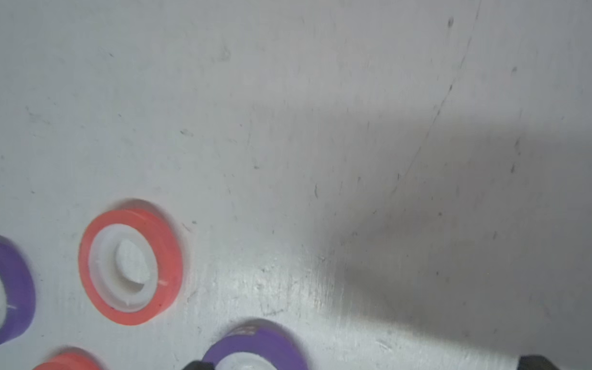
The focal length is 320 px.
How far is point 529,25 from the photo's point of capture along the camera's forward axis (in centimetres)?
10.2

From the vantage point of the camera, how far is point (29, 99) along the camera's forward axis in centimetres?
17.5

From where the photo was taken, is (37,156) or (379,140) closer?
(379,140)

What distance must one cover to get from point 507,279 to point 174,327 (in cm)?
14.5

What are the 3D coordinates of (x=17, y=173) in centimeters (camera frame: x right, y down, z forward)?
(-13.6, -0.5, 18.1)

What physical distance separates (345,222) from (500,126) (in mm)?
67

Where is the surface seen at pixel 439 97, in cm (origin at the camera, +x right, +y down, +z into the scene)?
(5.4, -3.1, 11.4)

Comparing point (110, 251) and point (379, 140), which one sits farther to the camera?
point (110, 251)

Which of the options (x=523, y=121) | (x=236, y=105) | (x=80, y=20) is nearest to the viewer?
(x=523, y=121)

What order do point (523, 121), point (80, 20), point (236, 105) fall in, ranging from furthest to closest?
point (80, 20) → point (236, 105) → point (523, 121)

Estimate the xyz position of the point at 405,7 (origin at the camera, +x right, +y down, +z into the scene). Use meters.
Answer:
(0.042, -0.062, 0.116)

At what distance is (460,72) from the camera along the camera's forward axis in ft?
0.364

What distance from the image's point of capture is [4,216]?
186 mm

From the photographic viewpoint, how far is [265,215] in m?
0.140

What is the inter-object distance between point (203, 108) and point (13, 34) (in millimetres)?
105

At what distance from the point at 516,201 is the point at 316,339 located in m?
0.095

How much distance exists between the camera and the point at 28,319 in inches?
7.31

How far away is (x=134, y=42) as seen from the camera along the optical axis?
154 millimetres

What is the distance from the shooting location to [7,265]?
0.183m

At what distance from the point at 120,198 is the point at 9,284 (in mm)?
76

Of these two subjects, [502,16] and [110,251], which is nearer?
[502,16]

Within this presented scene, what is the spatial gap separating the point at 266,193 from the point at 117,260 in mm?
81

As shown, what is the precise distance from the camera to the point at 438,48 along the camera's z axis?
0.370 feet
